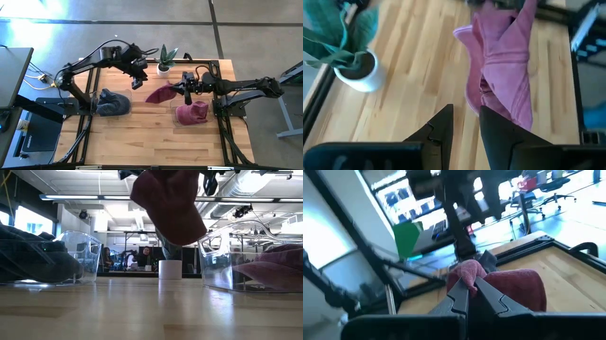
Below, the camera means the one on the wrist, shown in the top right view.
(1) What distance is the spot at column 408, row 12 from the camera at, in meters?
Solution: About 0.503 m
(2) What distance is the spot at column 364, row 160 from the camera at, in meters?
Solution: About 0.035 m
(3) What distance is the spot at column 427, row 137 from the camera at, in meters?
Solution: About 0.062 m
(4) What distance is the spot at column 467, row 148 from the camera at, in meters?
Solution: About 0.402 m
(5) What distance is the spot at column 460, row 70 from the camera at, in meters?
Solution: About 0.467 m
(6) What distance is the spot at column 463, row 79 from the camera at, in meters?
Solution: About 0.461 m
